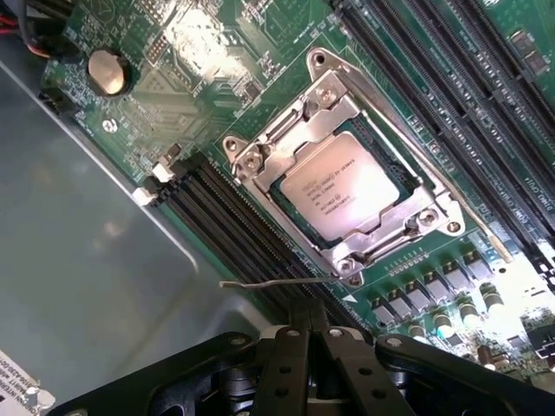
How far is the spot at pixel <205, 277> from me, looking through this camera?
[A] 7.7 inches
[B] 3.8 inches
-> A
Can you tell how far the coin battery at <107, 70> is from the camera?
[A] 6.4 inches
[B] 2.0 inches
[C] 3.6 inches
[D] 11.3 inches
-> A
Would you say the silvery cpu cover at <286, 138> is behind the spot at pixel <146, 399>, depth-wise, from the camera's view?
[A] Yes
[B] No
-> A
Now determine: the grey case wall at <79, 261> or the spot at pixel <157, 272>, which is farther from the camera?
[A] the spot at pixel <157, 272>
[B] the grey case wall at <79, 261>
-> A
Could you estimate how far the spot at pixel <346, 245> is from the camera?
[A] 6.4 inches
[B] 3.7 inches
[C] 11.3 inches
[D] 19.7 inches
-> A
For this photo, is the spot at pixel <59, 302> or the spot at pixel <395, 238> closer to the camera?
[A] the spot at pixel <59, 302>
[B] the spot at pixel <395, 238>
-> A
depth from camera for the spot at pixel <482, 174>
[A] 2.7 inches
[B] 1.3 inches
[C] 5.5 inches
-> C
